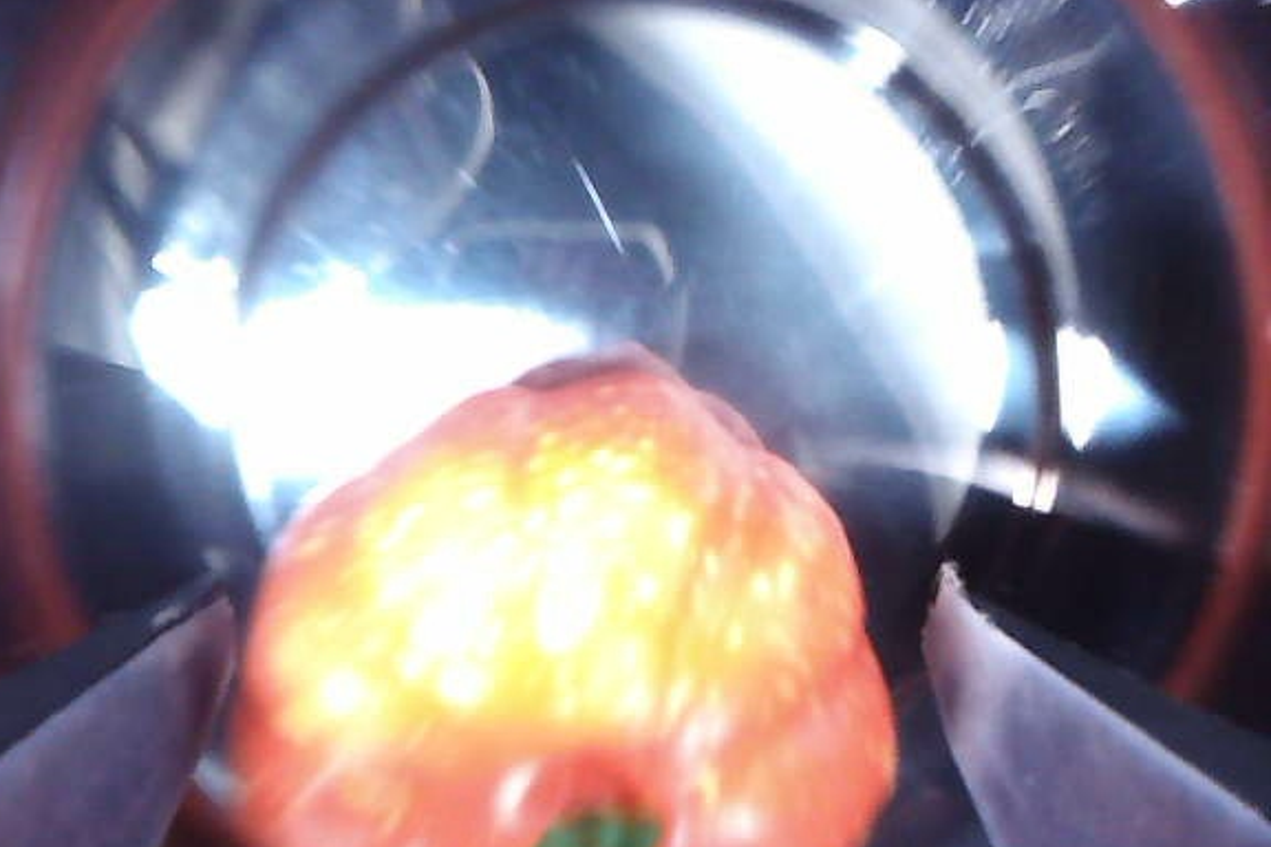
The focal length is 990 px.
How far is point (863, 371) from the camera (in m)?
0.175
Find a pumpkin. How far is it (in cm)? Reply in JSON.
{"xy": [565, 638], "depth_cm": 9.7}
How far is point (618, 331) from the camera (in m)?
0.172
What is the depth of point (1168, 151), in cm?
15.3
